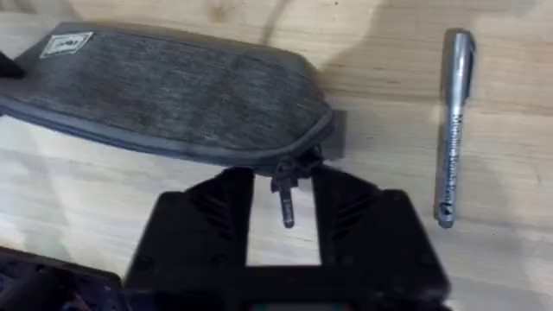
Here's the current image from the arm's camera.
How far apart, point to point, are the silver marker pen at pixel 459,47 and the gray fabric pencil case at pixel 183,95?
Around 0.166m
